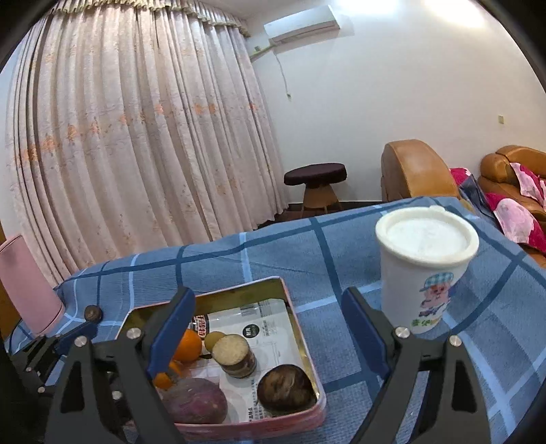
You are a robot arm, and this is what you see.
Camera-to-white lidded cup at pixel <423, 266> range? I need it in cm. Answer: 11.2 centimeters or so.
Say the depth of the dark round fruit at pixel <285, 388>. I need it in cm. Answer: Somewhere near 11.9 centimeters.
between the spot at <277, 318> and the spot at <155, 103> which is further from camera Answer: The spot at <155, 103> sits farther back.
At what distance from the camera does the spot at <275, 211> appear? I need it in cm. Answer: 237.8 centimeters.
